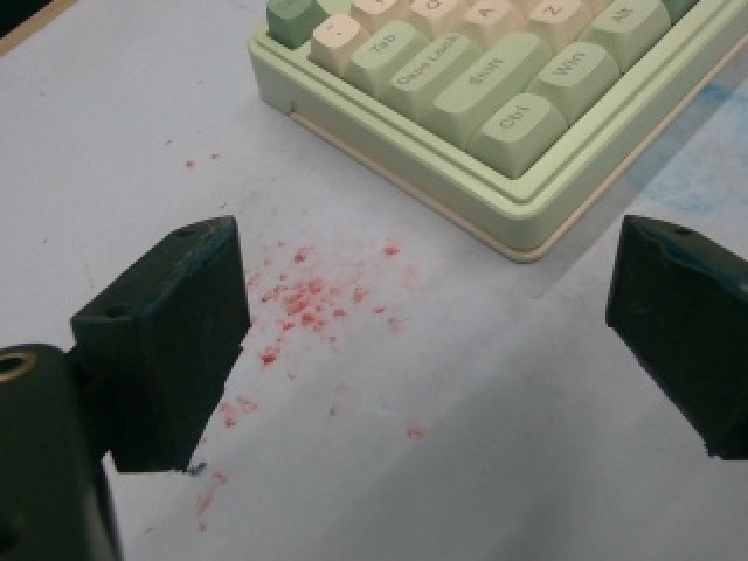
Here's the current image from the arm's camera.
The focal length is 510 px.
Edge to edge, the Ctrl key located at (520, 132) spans 22 mm.
